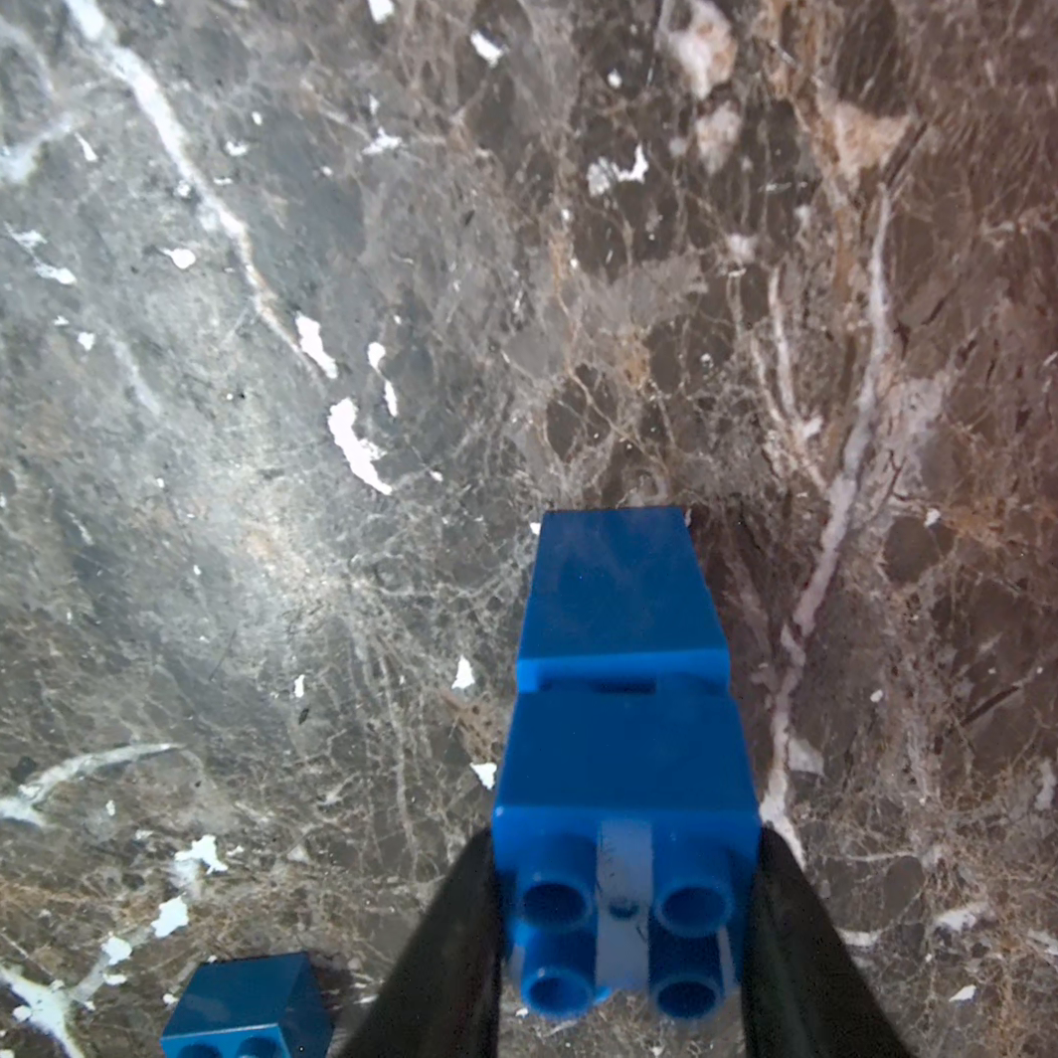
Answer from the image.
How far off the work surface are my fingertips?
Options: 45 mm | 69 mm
69 mm
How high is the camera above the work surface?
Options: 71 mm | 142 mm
142 mm
